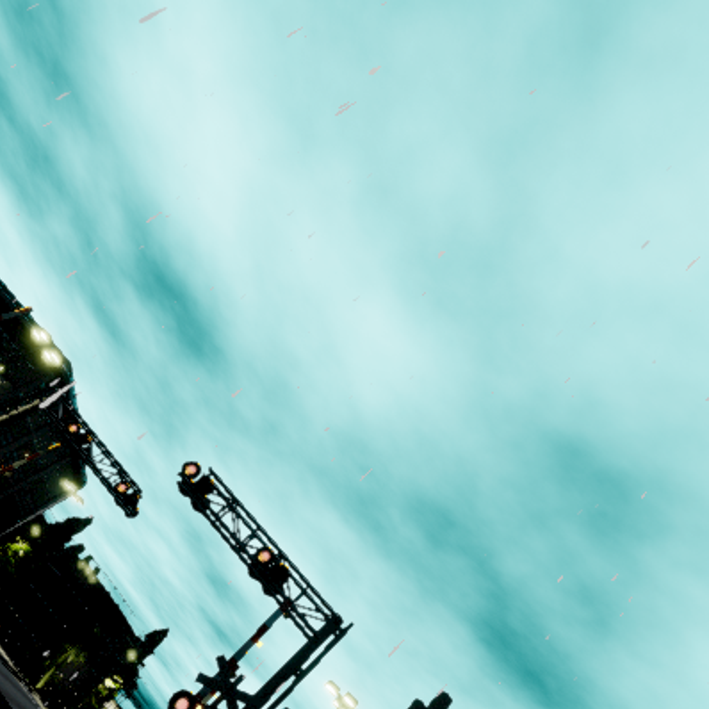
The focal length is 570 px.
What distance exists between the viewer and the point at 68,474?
66.2m

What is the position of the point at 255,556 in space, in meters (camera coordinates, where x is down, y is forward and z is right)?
(7.06, 19.97, -3.39)

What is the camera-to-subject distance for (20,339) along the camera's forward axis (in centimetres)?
5181

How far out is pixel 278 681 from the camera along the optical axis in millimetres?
18405

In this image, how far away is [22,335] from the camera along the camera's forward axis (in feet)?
171

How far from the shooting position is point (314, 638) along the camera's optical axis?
19473 mm

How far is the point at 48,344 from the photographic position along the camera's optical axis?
33.3 meters

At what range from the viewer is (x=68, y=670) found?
75.9 meters

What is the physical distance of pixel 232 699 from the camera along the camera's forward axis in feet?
54.3

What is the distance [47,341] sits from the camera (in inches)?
1288
